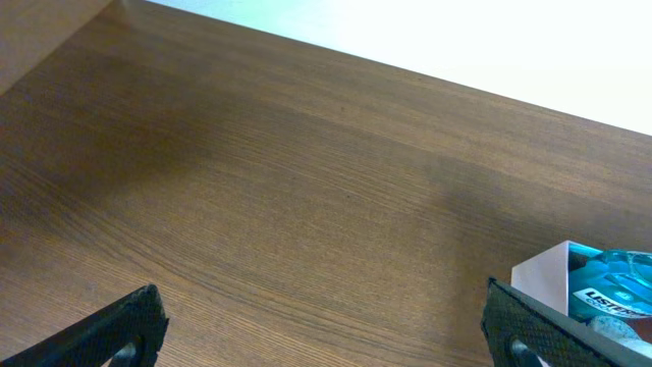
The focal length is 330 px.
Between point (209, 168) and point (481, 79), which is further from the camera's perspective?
point (481, 79)

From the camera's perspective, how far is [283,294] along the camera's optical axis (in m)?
0.36

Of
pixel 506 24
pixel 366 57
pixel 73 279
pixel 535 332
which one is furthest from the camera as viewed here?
pixel 366 57

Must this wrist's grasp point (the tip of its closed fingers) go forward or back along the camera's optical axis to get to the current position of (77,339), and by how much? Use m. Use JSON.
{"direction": "back", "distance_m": 0.031}

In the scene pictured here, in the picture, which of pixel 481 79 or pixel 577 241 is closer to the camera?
pixel 577 241

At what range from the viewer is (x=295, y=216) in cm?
40.2

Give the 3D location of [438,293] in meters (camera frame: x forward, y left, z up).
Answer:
(0.363, -0.123, -0.120)

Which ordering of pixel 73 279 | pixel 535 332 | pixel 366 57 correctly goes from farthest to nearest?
pixel 366 57, pixel 73 279, pixel 535 332

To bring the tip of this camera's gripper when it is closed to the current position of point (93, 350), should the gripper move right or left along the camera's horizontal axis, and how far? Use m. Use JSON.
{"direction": "left", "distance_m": 0.047}

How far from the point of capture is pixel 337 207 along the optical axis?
0.41 m

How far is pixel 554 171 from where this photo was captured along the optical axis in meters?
0.45

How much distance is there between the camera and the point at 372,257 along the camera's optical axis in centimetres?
38.0

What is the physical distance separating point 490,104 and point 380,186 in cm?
23.6

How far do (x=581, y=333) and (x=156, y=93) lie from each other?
55.3cm

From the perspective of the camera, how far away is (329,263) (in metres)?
0.38

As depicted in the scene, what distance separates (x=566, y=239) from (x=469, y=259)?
13.1 centimetres

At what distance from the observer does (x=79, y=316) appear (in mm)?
337

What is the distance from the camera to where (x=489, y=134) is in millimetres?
478

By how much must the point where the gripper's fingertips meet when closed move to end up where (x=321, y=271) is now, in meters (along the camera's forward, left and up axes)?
(0.275, 0.005, -0.064)

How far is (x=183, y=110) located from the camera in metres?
0.48

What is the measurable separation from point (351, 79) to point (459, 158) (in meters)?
0.21

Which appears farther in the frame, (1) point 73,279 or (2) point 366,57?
(2) point 366,57

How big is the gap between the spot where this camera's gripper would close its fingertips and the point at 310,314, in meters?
0.27

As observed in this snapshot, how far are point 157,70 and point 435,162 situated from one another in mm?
446

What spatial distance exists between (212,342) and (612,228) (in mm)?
490

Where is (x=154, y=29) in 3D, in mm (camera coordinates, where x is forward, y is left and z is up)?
(568, 299, 269)

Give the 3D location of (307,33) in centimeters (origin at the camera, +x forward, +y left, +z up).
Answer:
(55.0, 3.3, 25.2)
